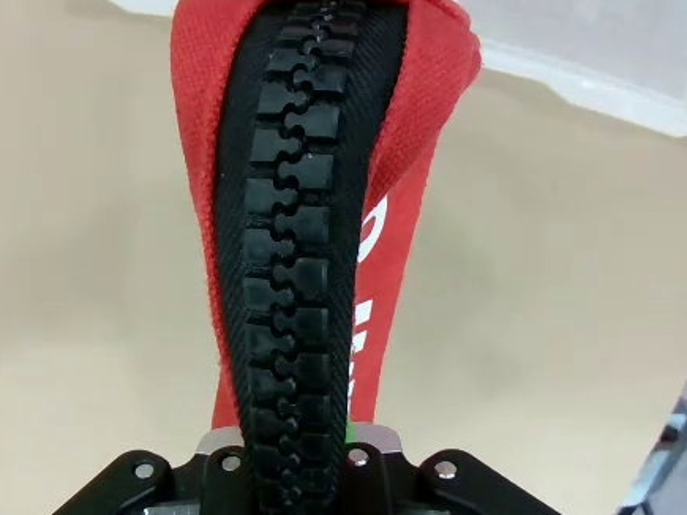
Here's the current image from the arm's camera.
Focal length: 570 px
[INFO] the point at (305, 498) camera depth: 9.1 centimeters
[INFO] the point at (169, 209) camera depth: 34.7 centimeters
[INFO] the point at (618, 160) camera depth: 34.6 centimeters
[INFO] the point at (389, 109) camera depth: 8.8 centimeters
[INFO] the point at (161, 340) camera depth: 38.0 centimeters
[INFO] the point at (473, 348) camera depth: 39.0 centimeters
